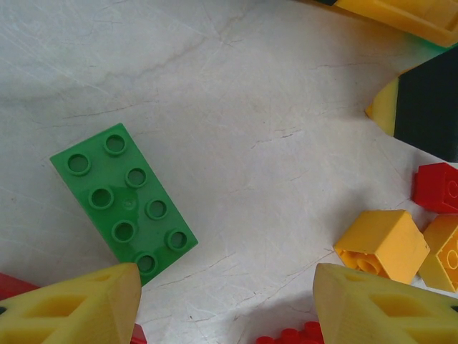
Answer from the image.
Prompt: Would a 1 cm advance of the TCP along its approach vector fall short of the green lego at (105, 171)?
Response: yep

Prompt: does the gripper need to shift left to line up with the green lego at (105, 171)
Response: yep

Prompt: How far is it, along the gripper's heading, from the fingertips to the red lego at (436, 179)? Answer in centimetres.
Response: About 11.5 cm.

Prompt: Should the TCP slide left or right to align with the red lego at (436, 179)?
Response: Right, as far as I can tell.

Prompt: wrist cam: the green lego at (105, 171) above or below the jaws' center line, how far
Answer in centimetres.
Response: 2.3 cm up relative to the gripper axis.

